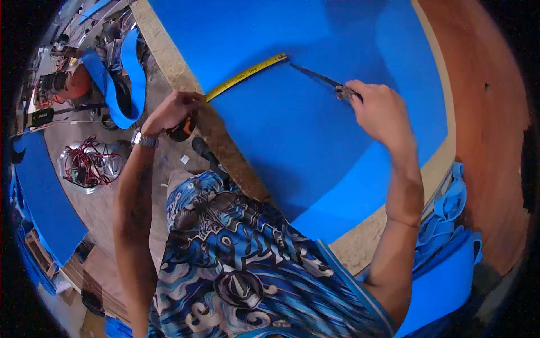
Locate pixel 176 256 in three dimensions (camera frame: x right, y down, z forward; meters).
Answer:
(-0.151, 0.137, 0.213)

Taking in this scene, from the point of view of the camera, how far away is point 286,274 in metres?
0.197

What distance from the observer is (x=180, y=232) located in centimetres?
29.3

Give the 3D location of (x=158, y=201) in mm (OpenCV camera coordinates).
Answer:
(-1016, 301, 1275)

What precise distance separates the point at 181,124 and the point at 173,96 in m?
0.059

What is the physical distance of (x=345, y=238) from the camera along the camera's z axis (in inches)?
23.79

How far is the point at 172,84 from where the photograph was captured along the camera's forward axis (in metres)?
0.320

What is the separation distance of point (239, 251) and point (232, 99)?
0.981 feet

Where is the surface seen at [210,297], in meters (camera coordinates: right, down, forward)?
(-0.072, 0.150, 0.149)

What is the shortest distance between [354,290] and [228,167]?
14.67 inches

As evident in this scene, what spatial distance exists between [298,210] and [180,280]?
1.183ft

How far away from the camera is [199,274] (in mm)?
184

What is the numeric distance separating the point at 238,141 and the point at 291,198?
0.203 m

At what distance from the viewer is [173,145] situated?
1156 mm

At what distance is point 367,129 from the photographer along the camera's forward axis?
217 mm

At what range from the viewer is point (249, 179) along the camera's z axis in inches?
16.89

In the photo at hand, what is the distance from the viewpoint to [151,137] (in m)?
0.247
